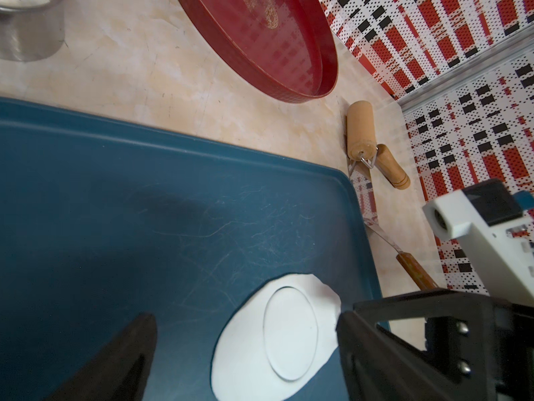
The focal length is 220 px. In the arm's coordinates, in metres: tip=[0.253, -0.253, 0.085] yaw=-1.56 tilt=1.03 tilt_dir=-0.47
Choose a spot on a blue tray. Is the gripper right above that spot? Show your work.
Blue tray: pixel (88, 220)
Spot straight below the gripper: (182, 316)
Offset right in the picture ~ -0.061 m
Offset up in the picture ~ 0.049 m
Picture right, in the arm's axes = (cos(yaw), sin(yaw)) = (cos(-1.56), sin(-1.56)) = (0.011, -1.000)
Picture up, in the arm's axes = (-sin(yaw), cos(yaw)) = (1.000, 0.011)
Move = offset right * picture right + offset up * picture up = -0.061 * (0.011, -1.000) + 0.049 * (1.000, 0.011) = (0.048, 0.062) m
Target = tip + move = (0.253, -0.253) + (0.048, 0.062) = (0.301, -0.191) m
Distance to move = sqrt(0.048**2 + 0.062**2) = 0.078 m
Lined up (within 0.02 m)? 0.078 >= 0.02, so no
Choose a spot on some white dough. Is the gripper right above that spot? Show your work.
White dough: pixel (277, 341)
Spot straight below the gripper: (182, 316)
Offset right in the picture ~ 0.080 m
Offset up in the picture ~ -0.020 m
Picture right, in the arm's axes = (cos(yaw), sin(yaw)) = (cos(-1.56), sin(-1.56)) = (0.011, -1.000)
Picture up, in the arm's axes = (-sin(yaw), cos(yaw)) = (1.000, 0.011)
Move = offset right * picture right + offset up * picture up = 0.080 * (0.011, -1.000) + (-0.020) * (1.000, 0.011) = (-0.019, -0.080) m
Target = tip + move = (0.253, -0.253) + (-0.019, -0.080) = (0.234, -0.333) m
Distance to move = sqrt((-0.019)**2 + (-0.080)**2) = 0.082 m
Lined up (within 0.02 m)? 0.082 >= 0.02, so no
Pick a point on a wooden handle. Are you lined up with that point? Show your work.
Wooden handle: pixel (386, 163)
Spot straight below the gripper: (182, 316)
Offset right in the picture ~ 0.339 m
Offset up in the picture ~ 0.210 m
Picture right, in the arm's axes = (cos(yaw), sin(yaw)) = (cos(-1.56), sin(-1.56)) = (0.011, -1.000)
Picture up, in the arm's axes = (-sin(yaw), cos(yaw)) = (1.000, 0.011)
Move = offset right * picture right + offset up * picture up = 0.339 * (0.011, -1.000) + 0.210 * (1.000, 0.011) = (0.214, -0.337) m
Target = tip + move = (0.253, -0.253) + (0.214, -0.337) = (0.467, -0.590) m
Distance to move = sqrt(0.214**2 + (-0.337)**2) = 0.399 m
Lined up (within 0.02 m)? 0.399 >= 0.02, so no
